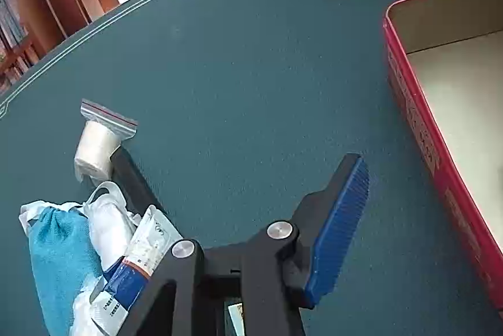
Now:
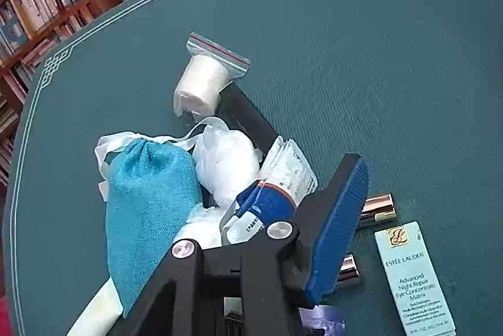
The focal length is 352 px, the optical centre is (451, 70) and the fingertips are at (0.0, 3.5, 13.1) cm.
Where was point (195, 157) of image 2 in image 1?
[88, 227]
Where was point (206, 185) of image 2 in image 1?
[97, 254]
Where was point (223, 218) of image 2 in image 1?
[93, 293]
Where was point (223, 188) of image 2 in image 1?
[105, 260]
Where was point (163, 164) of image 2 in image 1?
[67, 232]
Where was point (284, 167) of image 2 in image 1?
[145, 243]
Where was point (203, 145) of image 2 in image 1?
[90, 216]
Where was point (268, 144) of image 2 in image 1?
[141, 213]
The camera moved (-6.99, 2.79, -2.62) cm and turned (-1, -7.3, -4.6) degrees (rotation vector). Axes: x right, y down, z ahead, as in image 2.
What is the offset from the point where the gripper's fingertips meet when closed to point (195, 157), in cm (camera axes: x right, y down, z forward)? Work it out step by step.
Same point in image 1: (88, 227)
Lens distortion: too large to triangulate
Estimated depth ≈ 17.8 cm
Right of the camera ≈ -16.5 cm
Down from the camera ≈ 5.6 cm
From the fingertips = (right, down, depth) − fingertips = (-16.5, 5.6, 17.8) − (0.0, 3.5, 13.1) = (-16.5, 2.1, 4.7) cm
Would the fingertips close on that exact spot? no
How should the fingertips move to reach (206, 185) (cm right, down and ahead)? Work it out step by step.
Same point in image 1: (97, 254)
Lens distortion: too large to triangulate
Estimated depth ≈ 16.8 cm
Right of the camera ≈ -14.9 cm
Down from the camera ≈ 7.0 cm
From the fingertips = (right, down, depth) − fingertips = (-14.9, 7.0, 16.8) − (0.0, 3.5, 13.1) = (-14.9, 3.5, 3.7) cm
Would the fingertips close on that exact spot? no
